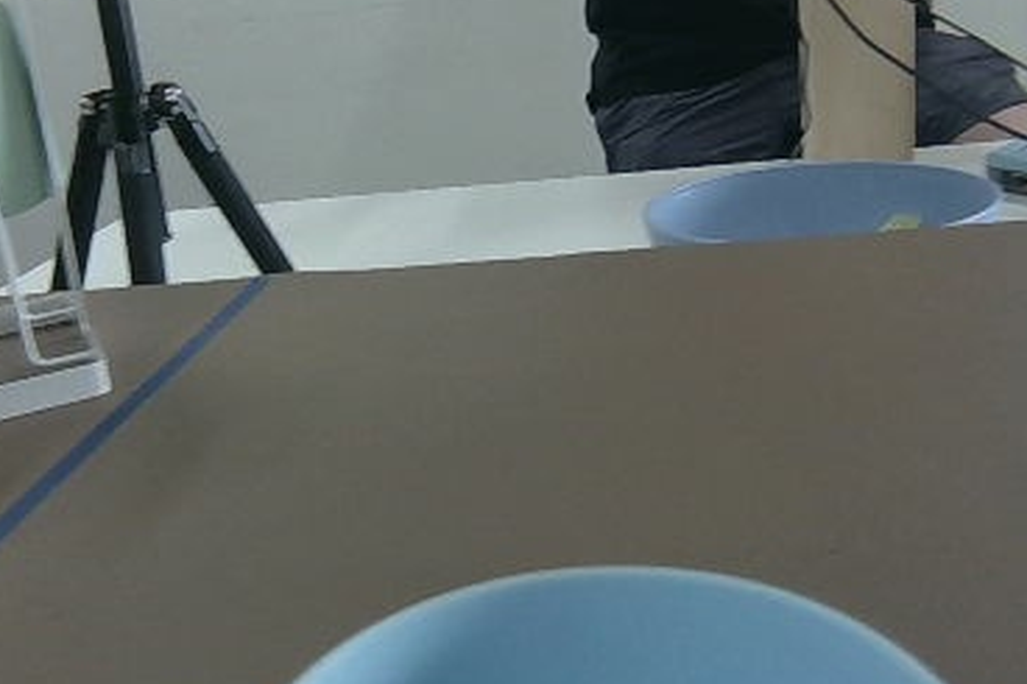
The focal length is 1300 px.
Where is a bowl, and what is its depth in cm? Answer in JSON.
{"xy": [846, 194], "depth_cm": 81.2}
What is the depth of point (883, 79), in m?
1.175
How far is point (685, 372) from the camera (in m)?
0.486
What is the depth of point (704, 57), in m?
1.584
